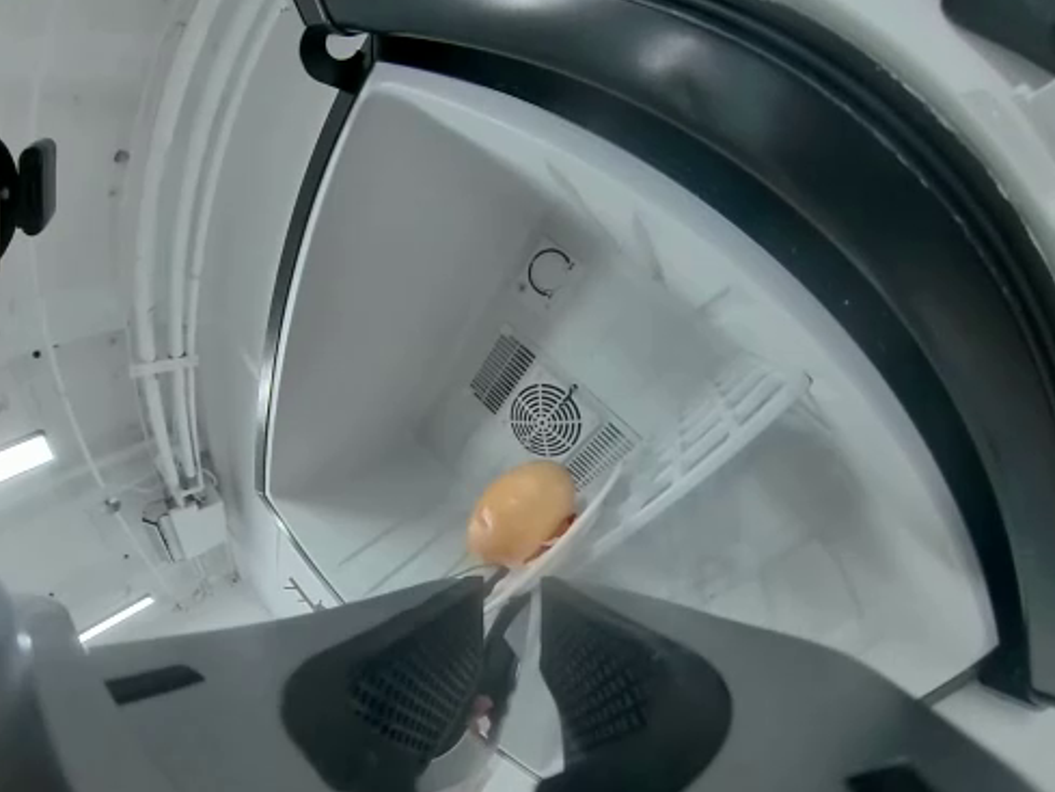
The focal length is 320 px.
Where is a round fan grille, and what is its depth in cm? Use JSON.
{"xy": [544, 415], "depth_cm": 34.9}
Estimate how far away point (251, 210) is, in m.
1.213
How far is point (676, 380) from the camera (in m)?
0.278
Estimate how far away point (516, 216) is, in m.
0.261
